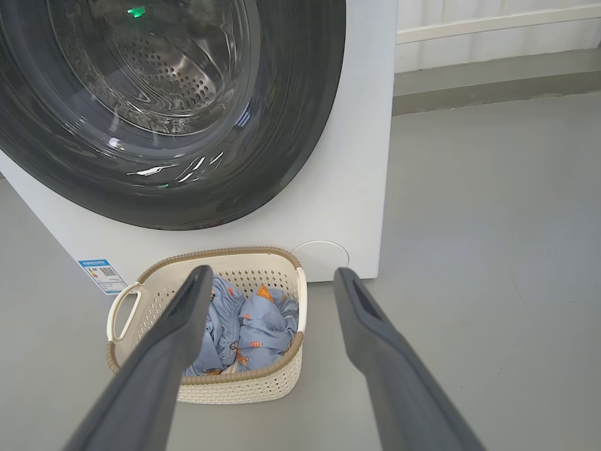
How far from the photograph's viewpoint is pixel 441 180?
0.819 metres

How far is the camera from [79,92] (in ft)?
1.262

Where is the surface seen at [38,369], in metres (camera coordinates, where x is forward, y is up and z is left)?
(0.523, -0.277, 0.497)

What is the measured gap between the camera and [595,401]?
1.382ft

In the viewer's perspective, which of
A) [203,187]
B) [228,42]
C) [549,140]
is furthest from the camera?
[549,140]

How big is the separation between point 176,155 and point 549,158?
35.29 inches

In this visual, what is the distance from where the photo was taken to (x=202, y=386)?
0.360m

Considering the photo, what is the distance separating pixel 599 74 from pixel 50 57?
146.7cm

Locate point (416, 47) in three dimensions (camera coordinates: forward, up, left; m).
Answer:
(1.180, 0.653, -0.422)

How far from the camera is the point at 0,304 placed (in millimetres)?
660

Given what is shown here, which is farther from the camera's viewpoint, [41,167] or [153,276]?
[153,276]

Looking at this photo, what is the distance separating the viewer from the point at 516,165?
82.6 centimetres

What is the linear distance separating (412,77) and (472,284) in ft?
2.955

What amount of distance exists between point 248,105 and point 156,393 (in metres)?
0.364

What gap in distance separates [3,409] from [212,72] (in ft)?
2.192

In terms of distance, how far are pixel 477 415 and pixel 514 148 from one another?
0.727 metres

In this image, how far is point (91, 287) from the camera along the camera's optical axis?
67.1 centimetres

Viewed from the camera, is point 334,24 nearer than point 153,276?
Yes

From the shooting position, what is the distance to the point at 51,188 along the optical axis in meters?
0.408

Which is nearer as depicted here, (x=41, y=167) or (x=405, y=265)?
(x=41, y=167)

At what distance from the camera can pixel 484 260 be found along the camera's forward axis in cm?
61.5

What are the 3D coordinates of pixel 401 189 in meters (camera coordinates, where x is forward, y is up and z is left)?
(0.811, 0.089, -0.249)

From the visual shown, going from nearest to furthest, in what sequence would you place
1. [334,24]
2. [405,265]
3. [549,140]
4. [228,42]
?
1. [334,24]
2. [228,42]
3. [405,265]
4. [549,140]
